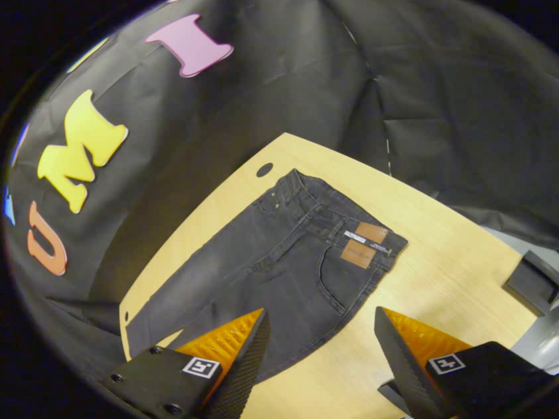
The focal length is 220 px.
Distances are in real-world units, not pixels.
**Question:** How much distance lies between the spot at pixel <151, 196> and the spot at pixel <196, 178>, point to point? Roughly is fine.
**Answer:** 0.17 meters

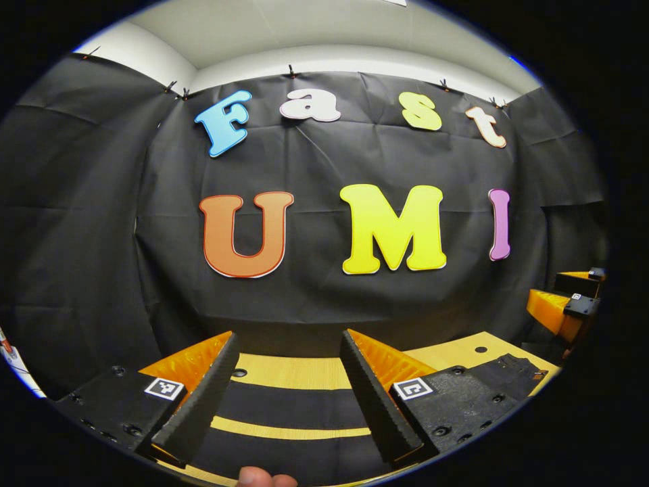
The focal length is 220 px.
**Question:** How much distance lies between the spot at pixel <320, 107> and the spot at pixel <376, 220>, point to point? Roughly is fine.
**Answer:** 0.53 meters

